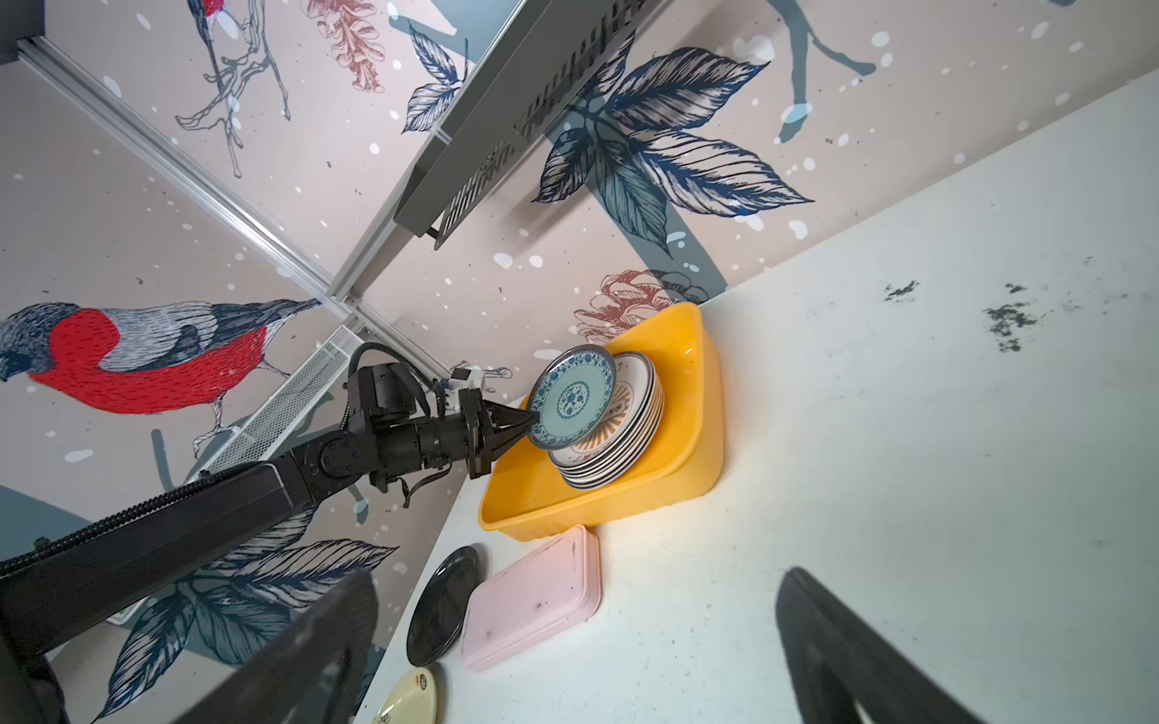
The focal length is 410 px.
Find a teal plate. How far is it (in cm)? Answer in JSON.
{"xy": [573, 388], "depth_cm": 56.4}
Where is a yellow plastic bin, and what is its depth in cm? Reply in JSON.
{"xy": [686, 473], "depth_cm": 36.8}
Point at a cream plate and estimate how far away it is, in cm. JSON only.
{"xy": [412, 702], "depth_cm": 51.4}
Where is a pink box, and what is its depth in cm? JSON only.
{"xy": [545, 594], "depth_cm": 43.1}
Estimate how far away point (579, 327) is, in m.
0.76
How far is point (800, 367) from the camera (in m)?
0.42
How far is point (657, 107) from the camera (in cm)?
49.8
